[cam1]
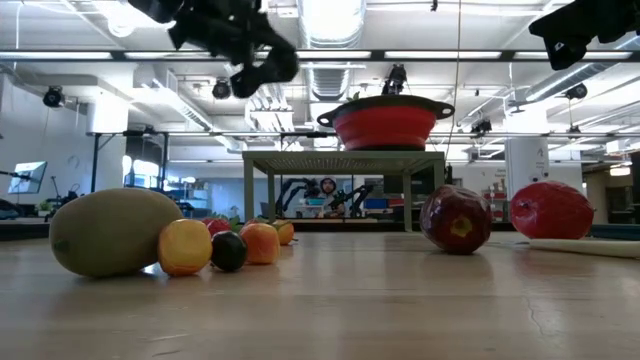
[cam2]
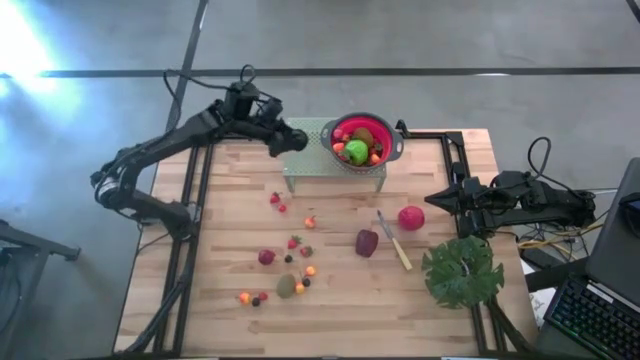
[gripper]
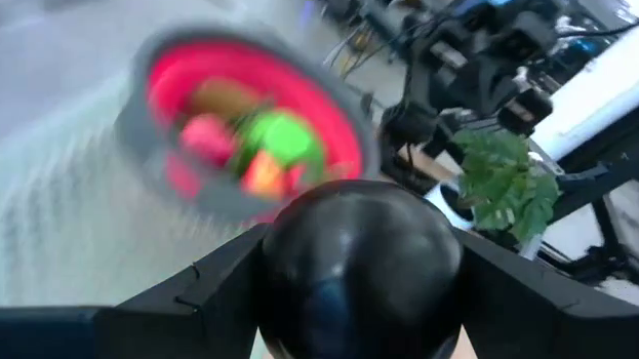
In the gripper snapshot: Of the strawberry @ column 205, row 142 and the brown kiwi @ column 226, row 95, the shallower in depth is the strawberry.
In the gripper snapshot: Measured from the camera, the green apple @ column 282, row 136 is 24.7 cm away.
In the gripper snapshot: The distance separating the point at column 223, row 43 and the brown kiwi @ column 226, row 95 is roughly 5.8 cm.
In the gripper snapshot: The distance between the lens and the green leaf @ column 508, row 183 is 49.2 cm.
